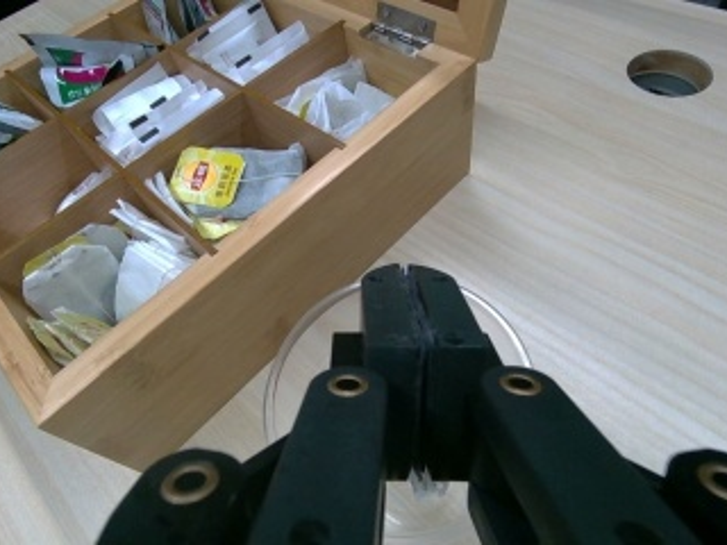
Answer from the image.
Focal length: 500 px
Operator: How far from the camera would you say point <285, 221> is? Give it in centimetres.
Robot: about 19.1 centimetres
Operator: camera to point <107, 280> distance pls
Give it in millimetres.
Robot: about 223 millimetres
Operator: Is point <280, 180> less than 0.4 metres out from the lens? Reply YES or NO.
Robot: YES
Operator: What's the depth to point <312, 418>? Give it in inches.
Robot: about 2.6 inches
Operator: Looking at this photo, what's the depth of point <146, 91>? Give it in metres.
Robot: about 0.269 metres
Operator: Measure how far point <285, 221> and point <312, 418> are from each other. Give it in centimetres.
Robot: about 13.4 centimetres
